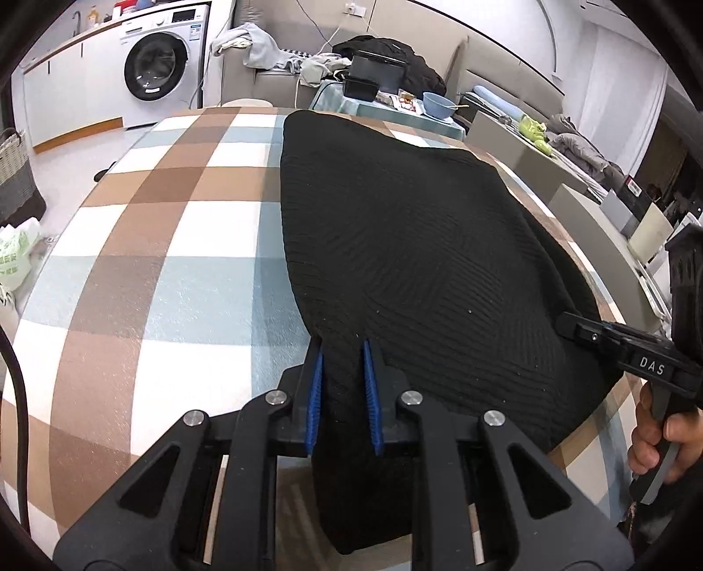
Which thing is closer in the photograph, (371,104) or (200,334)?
(200,334)

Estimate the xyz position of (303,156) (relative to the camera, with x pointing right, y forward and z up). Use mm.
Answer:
(-33, 209, 101)

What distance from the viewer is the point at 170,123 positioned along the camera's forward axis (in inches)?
12.19

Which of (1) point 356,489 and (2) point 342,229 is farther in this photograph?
(2) point 342,229

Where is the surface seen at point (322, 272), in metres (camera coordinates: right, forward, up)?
(-0.011, 0.142, 0.002)

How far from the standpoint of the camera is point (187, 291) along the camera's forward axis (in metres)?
0.146

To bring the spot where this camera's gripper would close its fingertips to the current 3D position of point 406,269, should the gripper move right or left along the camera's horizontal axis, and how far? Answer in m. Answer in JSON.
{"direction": "right", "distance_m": 0.039}

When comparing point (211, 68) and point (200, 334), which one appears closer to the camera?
point (200, 334)

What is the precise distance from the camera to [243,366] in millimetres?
127

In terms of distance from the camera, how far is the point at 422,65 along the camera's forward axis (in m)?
1.327

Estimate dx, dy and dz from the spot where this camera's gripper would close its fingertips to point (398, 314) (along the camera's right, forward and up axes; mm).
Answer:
(30, 11, 15)

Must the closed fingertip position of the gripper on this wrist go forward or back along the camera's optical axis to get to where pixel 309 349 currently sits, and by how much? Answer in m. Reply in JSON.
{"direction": "back", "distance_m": 0.023}

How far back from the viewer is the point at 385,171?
224 millimetres

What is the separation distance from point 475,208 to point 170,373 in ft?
0.911

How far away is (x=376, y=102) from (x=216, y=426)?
4.050ft

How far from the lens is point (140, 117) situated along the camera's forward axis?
122.6 centimetres

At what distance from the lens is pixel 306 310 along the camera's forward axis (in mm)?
127

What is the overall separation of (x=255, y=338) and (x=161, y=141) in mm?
317

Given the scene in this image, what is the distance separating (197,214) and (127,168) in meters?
0.152

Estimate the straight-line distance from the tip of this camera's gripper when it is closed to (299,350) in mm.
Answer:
26

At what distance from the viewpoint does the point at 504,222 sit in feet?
0.760

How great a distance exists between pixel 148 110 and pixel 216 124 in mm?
1718

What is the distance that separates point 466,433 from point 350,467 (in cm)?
5.3

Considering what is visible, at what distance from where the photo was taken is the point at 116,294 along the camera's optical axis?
0.423 feet

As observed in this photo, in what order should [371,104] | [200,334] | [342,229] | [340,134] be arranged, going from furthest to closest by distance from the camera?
[371,104] → [340,134] → [342,229] → [200,334]

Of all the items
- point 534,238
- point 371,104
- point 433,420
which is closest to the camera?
point 433,420

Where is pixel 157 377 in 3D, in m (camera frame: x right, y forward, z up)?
(-0.095, 0.109, -0.052)
